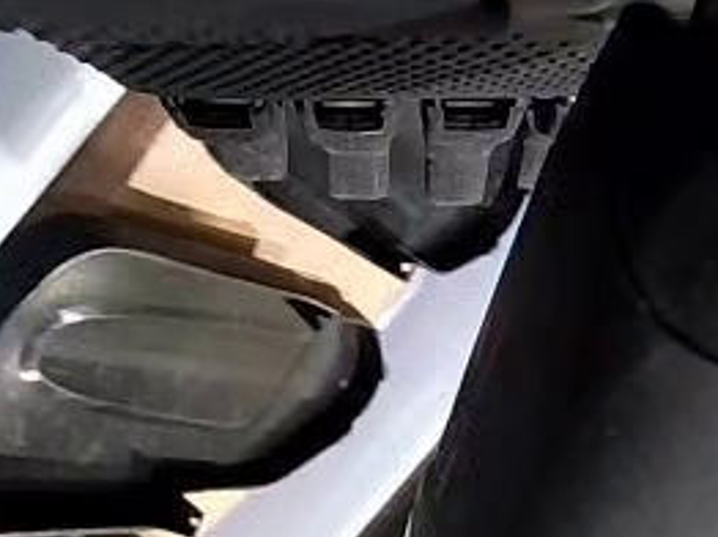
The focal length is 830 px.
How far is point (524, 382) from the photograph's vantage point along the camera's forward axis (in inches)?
2.78

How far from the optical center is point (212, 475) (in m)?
0.460

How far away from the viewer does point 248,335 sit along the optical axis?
0.434 meters

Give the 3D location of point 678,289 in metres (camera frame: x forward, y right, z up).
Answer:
(0.059, 0.023, -0.002)

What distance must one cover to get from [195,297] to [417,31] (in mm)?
351

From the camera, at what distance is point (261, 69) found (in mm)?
107

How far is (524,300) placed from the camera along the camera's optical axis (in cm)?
7.1

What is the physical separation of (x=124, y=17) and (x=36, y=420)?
1.164ft

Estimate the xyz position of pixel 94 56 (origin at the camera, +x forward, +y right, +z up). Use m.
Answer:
(0.099, -0.030, 0.025)

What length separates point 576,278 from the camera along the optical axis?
0.065 metres

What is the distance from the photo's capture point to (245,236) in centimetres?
41.7

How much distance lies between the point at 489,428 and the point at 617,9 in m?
0.038

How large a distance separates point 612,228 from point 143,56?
6.5 centimetres

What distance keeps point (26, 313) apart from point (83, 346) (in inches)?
1.40

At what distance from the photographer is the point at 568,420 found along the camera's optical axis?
0.067m

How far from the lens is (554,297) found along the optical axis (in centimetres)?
6.7

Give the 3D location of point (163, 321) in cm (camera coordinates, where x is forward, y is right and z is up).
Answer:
(40.1, -9.1, -2.5)

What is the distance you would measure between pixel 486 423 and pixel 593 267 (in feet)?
0.065
